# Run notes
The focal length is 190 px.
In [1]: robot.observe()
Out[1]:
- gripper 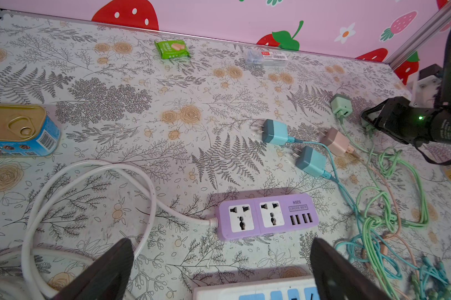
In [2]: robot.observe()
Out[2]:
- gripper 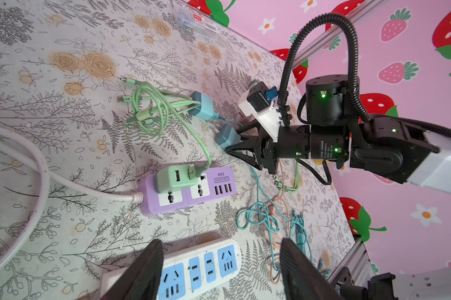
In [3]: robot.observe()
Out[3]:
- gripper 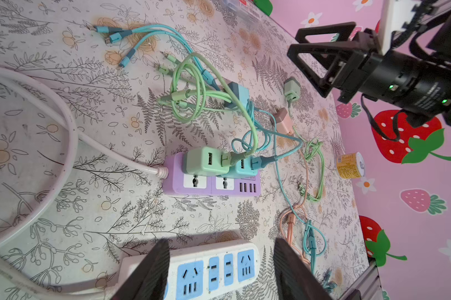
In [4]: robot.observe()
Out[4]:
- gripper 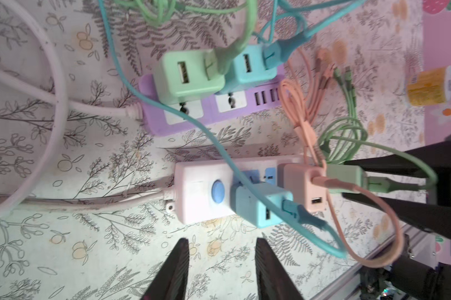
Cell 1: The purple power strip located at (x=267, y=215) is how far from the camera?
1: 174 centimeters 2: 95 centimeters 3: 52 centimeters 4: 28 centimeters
4: 28 centimeters
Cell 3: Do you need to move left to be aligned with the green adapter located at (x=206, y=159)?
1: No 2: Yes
2: Yes
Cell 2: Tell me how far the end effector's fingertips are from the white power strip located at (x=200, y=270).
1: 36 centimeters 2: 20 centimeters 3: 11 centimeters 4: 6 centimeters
2: 20 centimeters
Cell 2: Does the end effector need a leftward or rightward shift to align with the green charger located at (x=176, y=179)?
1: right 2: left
2: left
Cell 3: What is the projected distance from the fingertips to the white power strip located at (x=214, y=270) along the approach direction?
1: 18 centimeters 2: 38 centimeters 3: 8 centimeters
3: 8 centimeters
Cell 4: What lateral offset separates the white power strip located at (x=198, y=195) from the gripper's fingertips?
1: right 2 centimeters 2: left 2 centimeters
2: left 2 centimeters
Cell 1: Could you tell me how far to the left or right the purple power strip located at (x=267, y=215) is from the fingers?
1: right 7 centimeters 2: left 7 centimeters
1: right 7 centimeters
